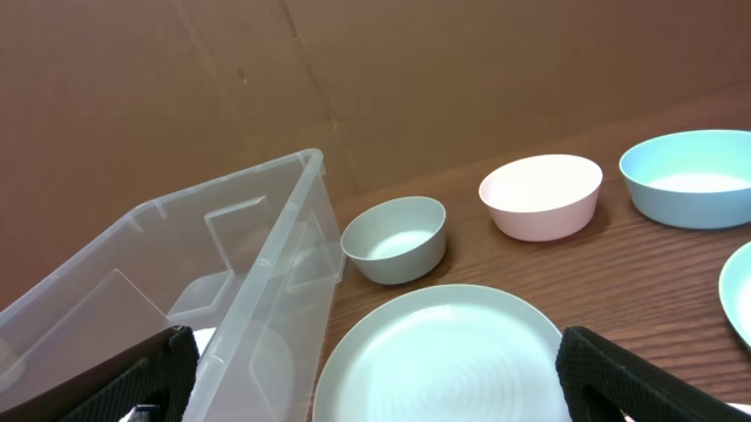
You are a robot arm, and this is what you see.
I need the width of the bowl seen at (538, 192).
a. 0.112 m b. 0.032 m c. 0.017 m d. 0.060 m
a.
